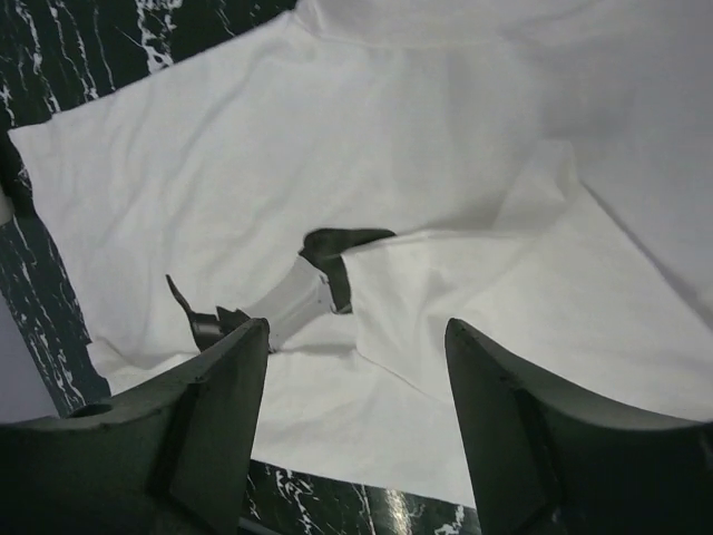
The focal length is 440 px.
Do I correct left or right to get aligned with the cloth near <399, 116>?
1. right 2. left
1. right
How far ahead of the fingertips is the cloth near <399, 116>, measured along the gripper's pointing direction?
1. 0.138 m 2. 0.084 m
1. 0.138 m
